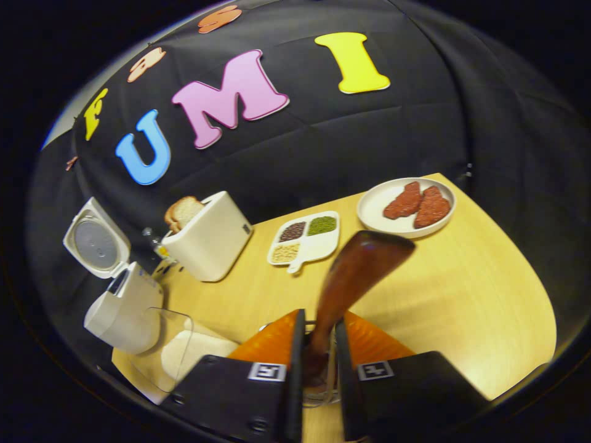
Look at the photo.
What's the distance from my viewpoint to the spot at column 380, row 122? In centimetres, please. 47.9 centimetres
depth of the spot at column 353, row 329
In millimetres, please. 100 millimetres
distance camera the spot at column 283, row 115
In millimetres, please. 505 millimetres
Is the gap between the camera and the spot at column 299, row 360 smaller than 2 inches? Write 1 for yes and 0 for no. 0
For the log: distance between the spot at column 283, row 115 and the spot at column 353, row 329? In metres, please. 0.594 metres
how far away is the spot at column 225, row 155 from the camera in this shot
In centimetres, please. 59.9 centimetres
